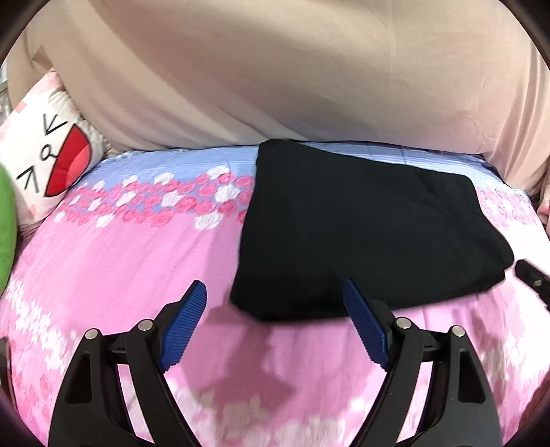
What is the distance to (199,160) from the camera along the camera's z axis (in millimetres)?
358

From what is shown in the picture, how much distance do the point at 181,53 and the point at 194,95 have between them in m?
0.08

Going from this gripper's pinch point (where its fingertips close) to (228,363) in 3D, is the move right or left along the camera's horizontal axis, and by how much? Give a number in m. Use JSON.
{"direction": "left", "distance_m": 0.035}

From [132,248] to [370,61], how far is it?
1.240 feet

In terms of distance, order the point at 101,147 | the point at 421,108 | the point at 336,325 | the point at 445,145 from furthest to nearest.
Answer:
the point at 101,147
the point at 445,145
the point at 421,108
the point at 336,325

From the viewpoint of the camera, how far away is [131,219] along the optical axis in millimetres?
263

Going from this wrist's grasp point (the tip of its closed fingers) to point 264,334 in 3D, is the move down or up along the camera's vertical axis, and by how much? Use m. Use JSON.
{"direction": "down", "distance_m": 0.054}

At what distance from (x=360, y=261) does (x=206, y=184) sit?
0.24 m

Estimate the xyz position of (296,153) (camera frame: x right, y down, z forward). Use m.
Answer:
(0.026, -0.082, 0.237)

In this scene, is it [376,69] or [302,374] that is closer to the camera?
[302,374]

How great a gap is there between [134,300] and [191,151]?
314mm

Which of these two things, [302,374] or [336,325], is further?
[336,325]

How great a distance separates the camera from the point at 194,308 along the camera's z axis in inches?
3.65

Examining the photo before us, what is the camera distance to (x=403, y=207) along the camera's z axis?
0.18 m

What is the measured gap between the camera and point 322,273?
13.6 centimetres

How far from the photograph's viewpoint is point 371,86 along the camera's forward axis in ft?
0.70

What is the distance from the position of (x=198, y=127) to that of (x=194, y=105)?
4.4 centimetres

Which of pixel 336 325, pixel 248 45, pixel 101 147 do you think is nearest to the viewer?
pixel 336 325

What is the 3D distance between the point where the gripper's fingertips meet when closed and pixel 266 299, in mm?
16

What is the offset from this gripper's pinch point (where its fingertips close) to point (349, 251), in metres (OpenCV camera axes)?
(0.055, -0.014, 0.015)

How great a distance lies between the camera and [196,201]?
27.8cm

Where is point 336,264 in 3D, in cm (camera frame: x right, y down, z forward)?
(4.3, 2.8, 13.9)

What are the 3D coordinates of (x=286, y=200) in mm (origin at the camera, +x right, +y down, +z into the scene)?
(11, -20, 181)

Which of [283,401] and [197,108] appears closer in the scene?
[283,401]

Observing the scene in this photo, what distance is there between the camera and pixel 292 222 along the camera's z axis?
16.5 cm

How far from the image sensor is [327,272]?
5.36 inches

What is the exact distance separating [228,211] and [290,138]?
181 millimetres
